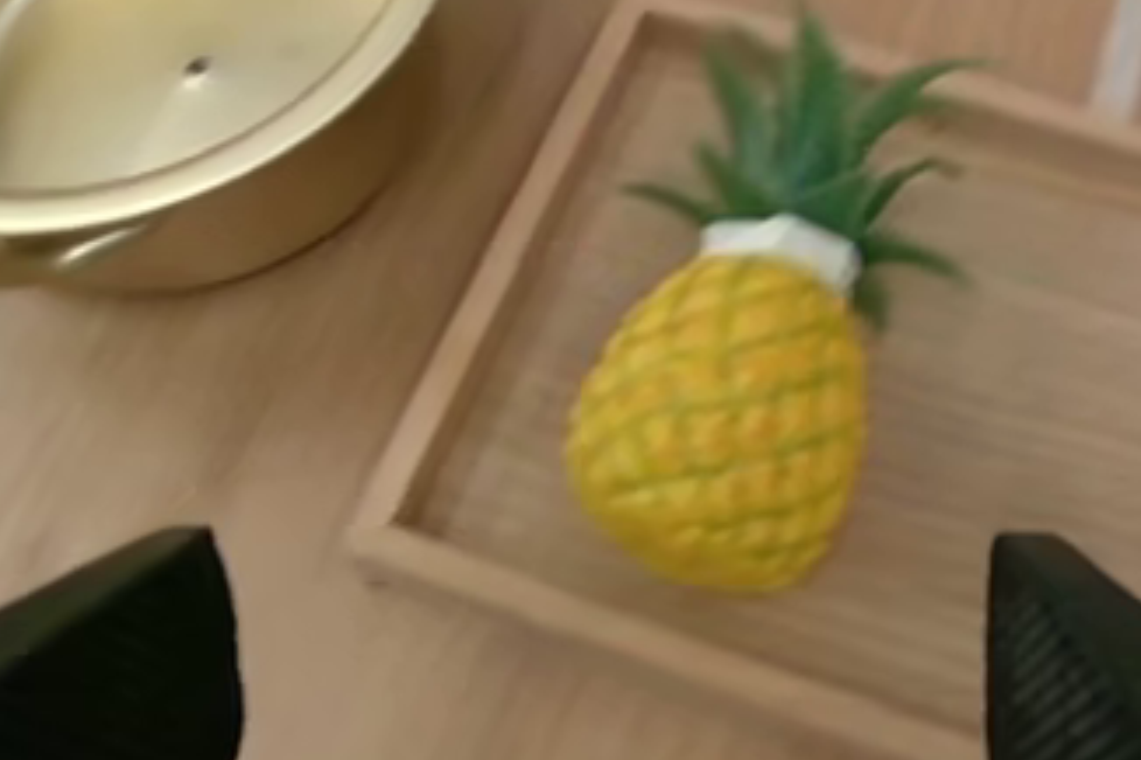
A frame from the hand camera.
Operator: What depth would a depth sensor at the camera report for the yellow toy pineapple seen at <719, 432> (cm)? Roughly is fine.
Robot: 25 cm.
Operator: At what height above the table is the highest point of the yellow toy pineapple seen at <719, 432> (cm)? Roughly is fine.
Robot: 6 cm.
